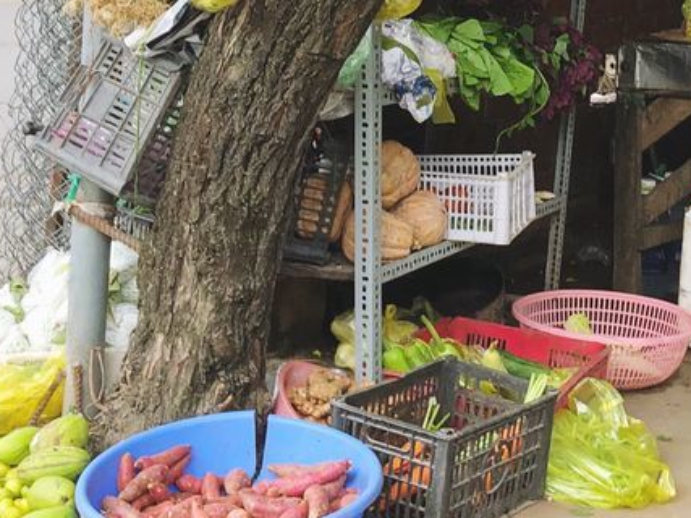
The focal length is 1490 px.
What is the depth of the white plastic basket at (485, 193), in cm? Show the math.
Opposite edges: (421, 184), (535, 184)
True span ≈ 36.0 cm
Apparent span = 535 - 421 = 114 px
Distance = focal length * true span / apparent span = 1490 * 36.0 / 114 = 470.5 cm
